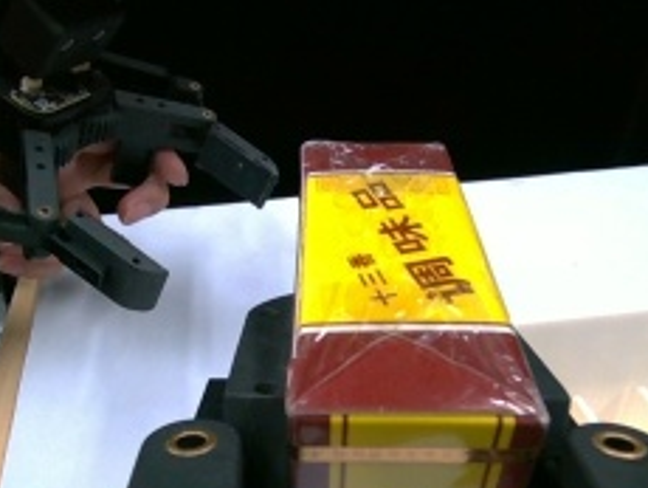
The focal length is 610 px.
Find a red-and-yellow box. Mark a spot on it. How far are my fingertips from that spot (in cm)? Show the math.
Where the fingertips would meet: at (365, 362), depth ~ 11.2 cm
Red-and-yellow box: at (415, 410), depth ~ 6.8 cm
Forward = object depth - fingertip depth = 6.8 - 11.2 = -4.4 cm
Right of the fingertips ~ 0.2 cm
Down from the fingertips ~ 0.3 cm
Total distance = sqrt(forward**2 + right**2 + down**2) = sqrt((-4.4)**2 + 0.2**2 + 0.3**2) = 4.4 cm
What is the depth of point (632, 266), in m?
0.38
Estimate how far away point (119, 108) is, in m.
0.27
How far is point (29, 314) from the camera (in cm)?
35.3
